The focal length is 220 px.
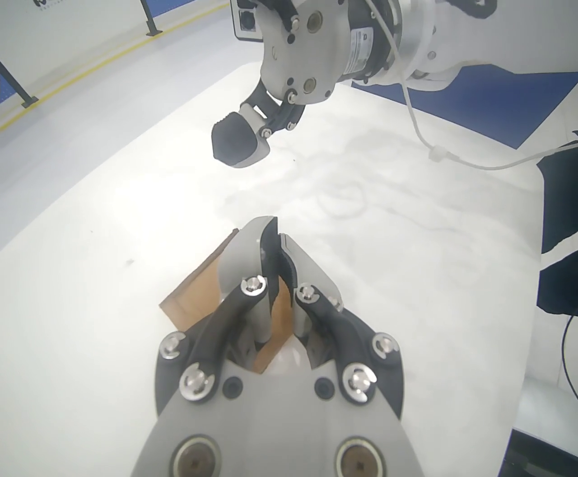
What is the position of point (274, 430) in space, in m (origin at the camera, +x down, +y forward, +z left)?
(0.046, 0.050, 0.002)

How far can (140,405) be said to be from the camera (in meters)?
0.187

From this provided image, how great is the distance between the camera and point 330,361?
2.57 inches

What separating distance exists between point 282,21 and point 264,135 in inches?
2.82

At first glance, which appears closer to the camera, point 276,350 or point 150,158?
point 276,350

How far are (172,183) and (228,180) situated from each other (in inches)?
3.24

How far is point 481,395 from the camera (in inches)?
7.07

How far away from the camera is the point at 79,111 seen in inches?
63.34

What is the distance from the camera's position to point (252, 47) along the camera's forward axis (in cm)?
195.4

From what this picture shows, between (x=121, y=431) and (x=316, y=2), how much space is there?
14.18 inches

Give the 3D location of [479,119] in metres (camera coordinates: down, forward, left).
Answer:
(-0.210, 0.353, -0.349)

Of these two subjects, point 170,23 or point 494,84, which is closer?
point 494,84

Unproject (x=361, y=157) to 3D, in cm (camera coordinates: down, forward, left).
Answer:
(-12.1, 32.1, -12.0)

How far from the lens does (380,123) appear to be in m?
0.357

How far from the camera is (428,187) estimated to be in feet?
0.957

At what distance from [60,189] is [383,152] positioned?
5.695 ft

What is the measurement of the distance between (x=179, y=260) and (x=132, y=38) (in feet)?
10.502

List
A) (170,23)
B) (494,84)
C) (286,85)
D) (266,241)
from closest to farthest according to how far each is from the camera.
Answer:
1. (266,241)
2. (286,85)
3. (494,84)
4. (170,23)

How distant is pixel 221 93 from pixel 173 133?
13.2 centimetres

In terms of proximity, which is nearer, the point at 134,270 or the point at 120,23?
the point at 134,270

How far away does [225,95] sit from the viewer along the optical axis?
0.409 meters

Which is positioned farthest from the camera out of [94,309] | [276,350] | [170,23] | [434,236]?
[170,23]

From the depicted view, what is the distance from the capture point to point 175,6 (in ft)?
7.286
